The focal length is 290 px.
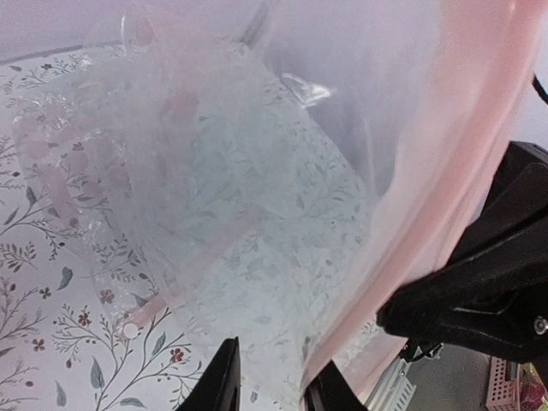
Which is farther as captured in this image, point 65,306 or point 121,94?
point 121,94

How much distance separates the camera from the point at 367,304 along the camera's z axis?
7.3 centimetres

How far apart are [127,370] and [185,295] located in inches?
4.28

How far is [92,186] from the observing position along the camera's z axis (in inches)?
12.32

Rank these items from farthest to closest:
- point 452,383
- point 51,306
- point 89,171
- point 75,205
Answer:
point 452,383, point 89,171, point 75,205, point 51,306

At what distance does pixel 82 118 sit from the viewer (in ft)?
1.143

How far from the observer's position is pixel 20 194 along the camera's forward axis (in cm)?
25.5

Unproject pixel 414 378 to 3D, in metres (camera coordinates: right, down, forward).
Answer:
(0.252, 0.311, 0.406)

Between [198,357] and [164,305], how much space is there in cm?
6.8

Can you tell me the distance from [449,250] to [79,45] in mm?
610

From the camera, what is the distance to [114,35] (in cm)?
45.6

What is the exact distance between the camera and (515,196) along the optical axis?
0.069 metres

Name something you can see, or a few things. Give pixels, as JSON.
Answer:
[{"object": "zipper", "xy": [479, 128]}]

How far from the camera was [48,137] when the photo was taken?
12.04 inches

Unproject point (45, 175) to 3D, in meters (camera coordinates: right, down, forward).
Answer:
(-0.276, -0.031, 0.284)

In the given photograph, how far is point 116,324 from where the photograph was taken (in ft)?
0.834

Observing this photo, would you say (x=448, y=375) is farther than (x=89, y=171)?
Yes

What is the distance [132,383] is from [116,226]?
6.90 inches
